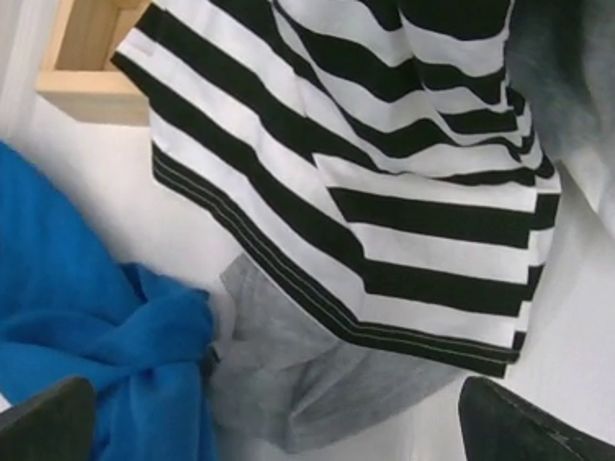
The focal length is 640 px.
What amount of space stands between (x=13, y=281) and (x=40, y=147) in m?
0.16

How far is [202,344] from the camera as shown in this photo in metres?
0.37

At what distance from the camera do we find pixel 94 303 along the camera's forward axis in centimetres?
39.1

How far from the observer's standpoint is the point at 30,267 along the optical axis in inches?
15.61

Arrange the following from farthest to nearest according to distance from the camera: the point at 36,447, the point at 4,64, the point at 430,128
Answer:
the point at 4,64 > the point at 430,128 > the point at 36,447

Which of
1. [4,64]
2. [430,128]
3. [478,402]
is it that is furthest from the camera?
[4,64]

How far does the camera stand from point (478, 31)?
0.19 m

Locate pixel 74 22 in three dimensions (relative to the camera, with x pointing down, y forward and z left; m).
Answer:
(-0.150, 0.474, 0.168)

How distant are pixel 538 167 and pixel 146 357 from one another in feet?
0.72

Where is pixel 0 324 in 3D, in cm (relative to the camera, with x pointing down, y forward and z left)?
(5.5, 36.6, 18.0)

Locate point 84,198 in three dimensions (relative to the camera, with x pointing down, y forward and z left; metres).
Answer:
(-0.024, 0.481, 0.168)

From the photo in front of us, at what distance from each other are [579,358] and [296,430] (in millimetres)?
161

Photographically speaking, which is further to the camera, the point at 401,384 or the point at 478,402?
the point at 401,384

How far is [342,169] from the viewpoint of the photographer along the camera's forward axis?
35.6cm

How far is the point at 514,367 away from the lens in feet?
1.15

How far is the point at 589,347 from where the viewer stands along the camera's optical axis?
1.119ft

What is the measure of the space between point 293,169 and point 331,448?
0.16 m

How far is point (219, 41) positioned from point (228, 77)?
21 millimetres

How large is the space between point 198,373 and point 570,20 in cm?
25.1

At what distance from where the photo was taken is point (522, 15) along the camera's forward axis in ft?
0.95

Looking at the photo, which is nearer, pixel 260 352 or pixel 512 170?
pixel 512 170

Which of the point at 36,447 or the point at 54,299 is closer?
the point at 36,447

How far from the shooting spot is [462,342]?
34.8 centimetres
